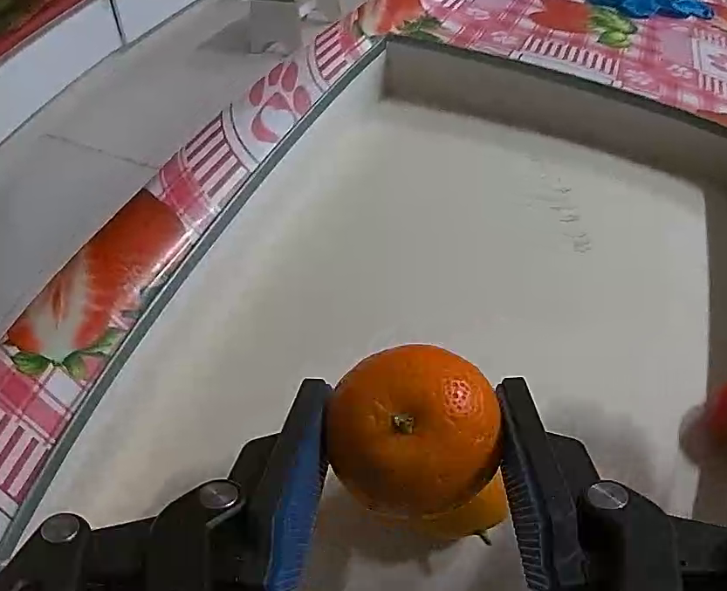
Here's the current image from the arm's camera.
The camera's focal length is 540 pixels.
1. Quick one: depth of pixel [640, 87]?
29.7 centimetres
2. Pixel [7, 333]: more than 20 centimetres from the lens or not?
no
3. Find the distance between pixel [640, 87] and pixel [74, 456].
35.8 centimetres
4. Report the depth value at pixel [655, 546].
6.3 centimetres
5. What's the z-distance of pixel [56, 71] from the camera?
120.2 centimetres
